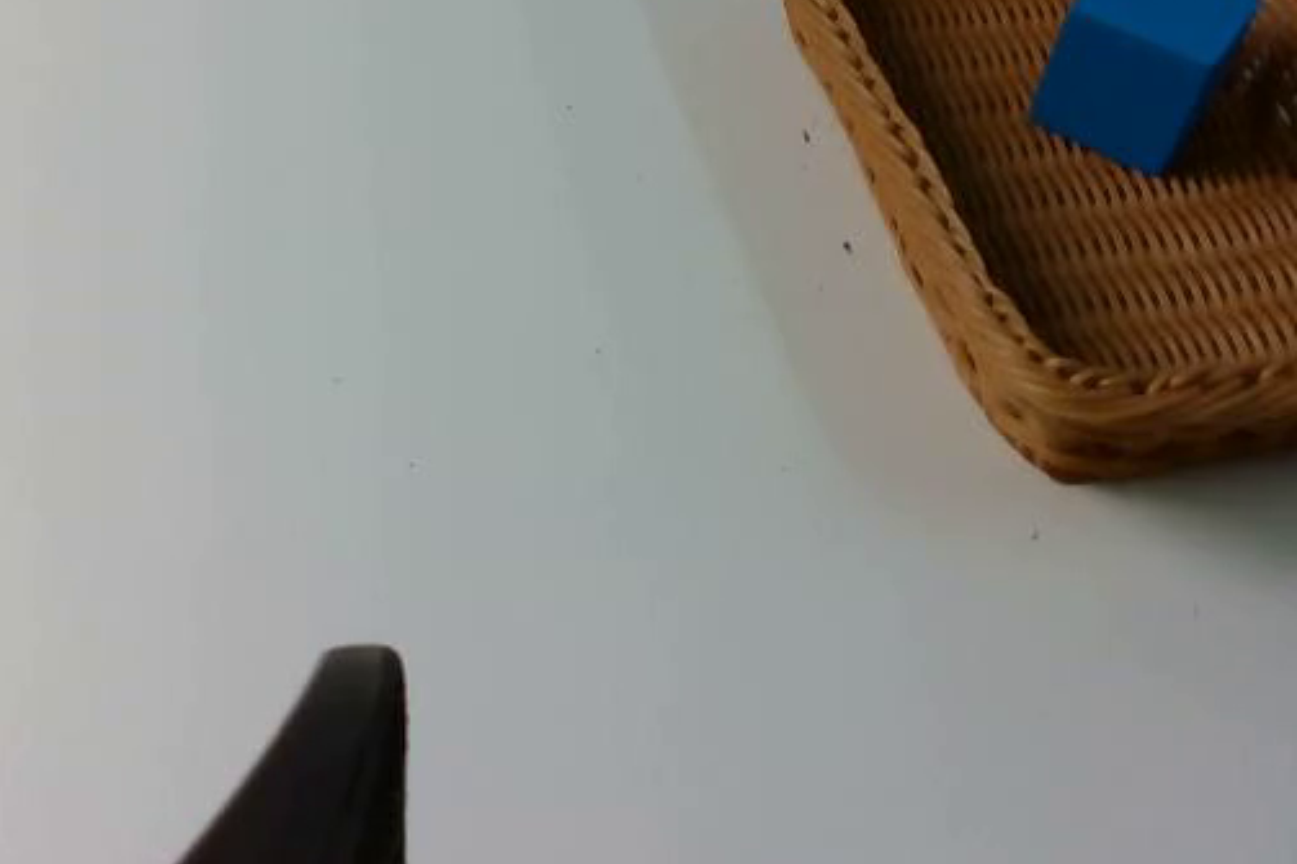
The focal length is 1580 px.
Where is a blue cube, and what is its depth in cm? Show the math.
Location: (1151, 37)
Opposite edges: (1065, 20), (1213, 87)
Size in pixels = √((1213 − 1065)² + (87 − 20)²) = 162 px
Real size ≈ 5.1 cm
Depth = focal length × real size / size in pixels = 1580 × 5.1 / 162 = 49.7 cm
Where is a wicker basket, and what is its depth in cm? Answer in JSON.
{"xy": [1110, 308], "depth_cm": 51.2}
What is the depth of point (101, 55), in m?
0.61
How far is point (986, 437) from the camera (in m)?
0.49
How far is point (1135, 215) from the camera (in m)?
0.54
